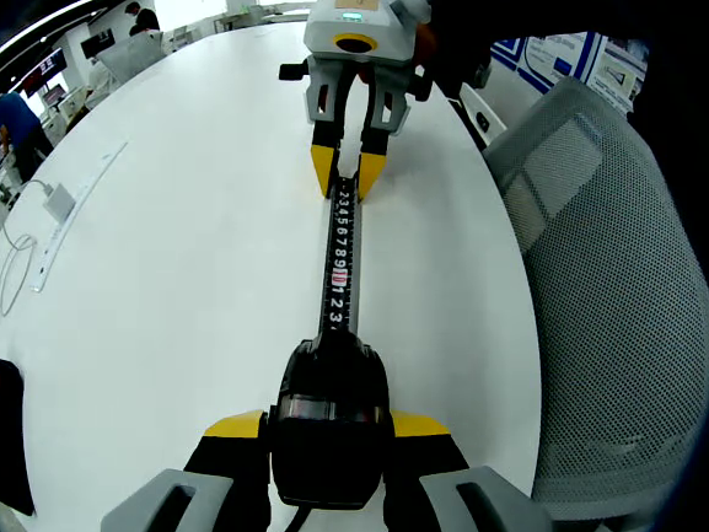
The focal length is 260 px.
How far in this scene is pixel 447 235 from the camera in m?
0.229

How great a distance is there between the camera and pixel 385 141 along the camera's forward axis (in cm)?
19.9

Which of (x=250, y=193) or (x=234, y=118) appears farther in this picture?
(x=234, y=118)

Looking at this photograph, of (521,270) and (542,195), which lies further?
(542,195)

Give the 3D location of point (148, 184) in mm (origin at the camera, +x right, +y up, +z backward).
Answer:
(-252, 108, -239)

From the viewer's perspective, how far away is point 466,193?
26.3cm

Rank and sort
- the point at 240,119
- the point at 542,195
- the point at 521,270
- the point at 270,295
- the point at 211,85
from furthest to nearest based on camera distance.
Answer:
the point at 211,85
the point at 240,119
the point at 542,195
the point at 521,270
the point at 270,295

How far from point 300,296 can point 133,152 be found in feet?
1.273

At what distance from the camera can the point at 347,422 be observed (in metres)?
0.073

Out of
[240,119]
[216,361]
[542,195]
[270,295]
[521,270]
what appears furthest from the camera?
[240,119]

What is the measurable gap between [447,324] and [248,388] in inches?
5.94

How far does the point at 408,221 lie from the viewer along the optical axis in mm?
232

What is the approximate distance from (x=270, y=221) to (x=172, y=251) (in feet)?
0.317

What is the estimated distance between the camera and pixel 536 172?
0.853ft

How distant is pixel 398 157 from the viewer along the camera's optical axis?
11.03 inches

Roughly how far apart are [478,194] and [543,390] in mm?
218

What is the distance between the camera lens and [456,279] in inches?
8.17

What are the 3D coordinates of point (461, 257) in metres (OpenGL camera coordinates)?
(0.095, 0.009, -0.219)

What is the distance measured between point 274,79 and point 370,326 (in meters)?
0.498

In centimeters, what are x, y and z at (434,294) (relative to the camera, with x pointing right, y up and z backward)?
(6.3, -2.1, -19.9)

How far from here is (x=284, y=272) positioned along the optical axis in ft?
0.642

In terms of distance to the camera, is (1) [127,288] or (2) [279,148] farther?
(2) [279,148]

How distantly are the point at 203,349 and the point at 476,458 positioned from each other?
8.53 inches
